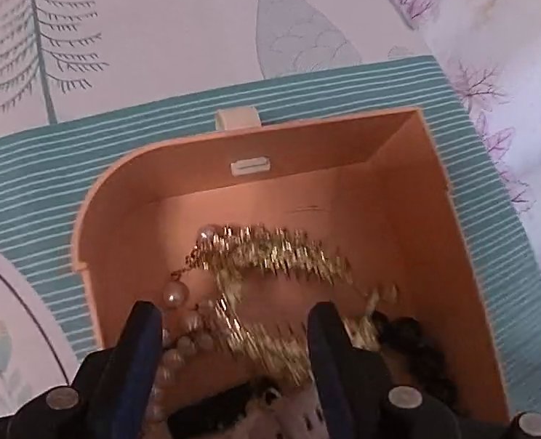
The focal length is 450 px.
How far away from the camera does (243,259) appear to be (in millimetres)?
179

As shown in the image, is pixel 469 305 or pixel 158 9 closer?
pixel 469 305

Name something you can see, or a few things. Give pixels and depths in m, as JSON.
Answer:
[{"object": "gold leaf hair comb", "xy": [270, 259], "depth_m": 0.181}]

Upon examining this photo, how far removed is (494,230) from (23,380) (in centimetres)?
23.5

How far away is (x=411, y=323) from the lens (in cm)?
17.9

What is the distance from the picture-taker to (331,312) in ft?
0.389

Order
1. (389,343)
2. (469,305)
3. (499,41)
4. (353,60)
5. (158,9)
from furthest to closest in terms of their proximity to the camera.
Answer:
(499,41)
(353,60)
(158,9)
(389,343)
(469,305)

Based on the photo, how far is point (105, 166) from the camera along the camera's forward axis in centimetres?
18.0

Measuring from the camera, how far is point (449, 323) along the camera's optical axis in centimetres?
16.9

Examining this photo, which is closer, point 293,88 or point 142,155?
point 142,155

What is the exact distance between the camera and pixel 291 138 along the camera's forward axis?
6.25 inches

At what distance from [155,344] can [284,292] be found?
0.262 ft

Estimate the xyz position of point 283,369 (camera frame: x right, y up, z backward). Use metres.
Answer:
(0.006, -0.058, -0.166)

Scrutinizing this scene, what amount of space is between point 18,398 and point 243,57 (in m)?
0.188

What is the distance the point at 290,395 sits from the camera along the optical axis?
15.7 cm

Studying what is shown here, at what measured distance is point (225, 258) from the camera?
0.177m

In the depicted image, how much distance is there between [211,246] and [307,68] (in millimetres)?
108

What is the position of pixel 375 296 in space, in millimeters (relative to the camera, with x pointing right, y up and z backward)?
(46, -34, -188)
